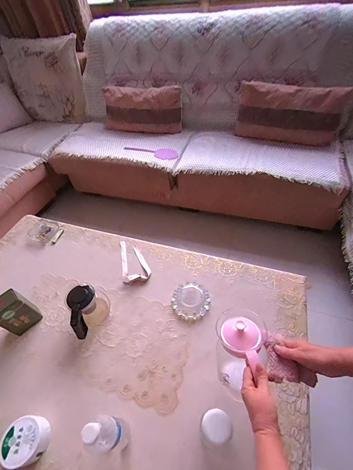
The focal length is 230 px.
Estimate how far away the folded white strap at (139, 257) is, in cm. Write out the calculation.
Endpoints: (124, 241), (124, 283)
Physical span: about 16.5 cm
Apparent span = 283 - 241 = 42 px
Distance from the camera = focal length * physical span / apparent span = 230 * 16.5 / 42 = 90.4 cm
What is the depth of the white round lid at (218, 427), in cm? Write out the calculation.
Endpoints: (216, 408), (216, 446)
Physical span: about 8.2 cm
Apparent span = 446 - 408 = 38 px
Distance from the camera = focal length * physical span / apparent span = 230 * 8.2 / 38 = 49.6 cm
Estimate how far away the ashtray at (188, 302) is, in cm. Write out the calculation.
Endpoints: (171, 302), (210, 302)
Physical span: about 13.6 cm
Apparent span = 210 - 171 = 39 px
Distance from the camera = focal length * physical span / apparent span = 230 * 13.6 / 39 = 80.2 cm
